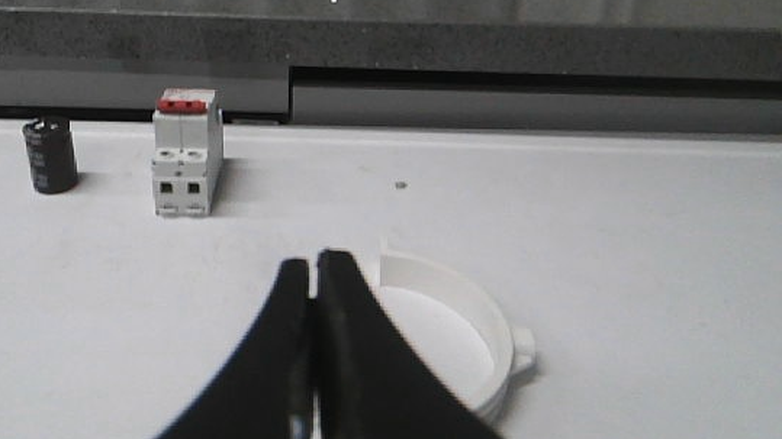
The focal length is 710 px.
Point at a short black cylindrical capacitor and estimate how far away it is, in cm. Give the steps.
Location: (48, 138)
Edges: (44, 116), (57, 193)
Apparent size = √((57 − 44)² + (193 − 116)²) = 78 px
Actual size ≈ 5.4 cm
Distance = focal length × actual size ÷ apparent size = 710 × 5.4 ÷ 78 = 49.2 cm
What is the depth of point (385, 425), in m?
0.07
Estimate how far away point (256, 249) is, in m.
0.44
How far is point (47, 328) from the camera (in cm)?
37.8
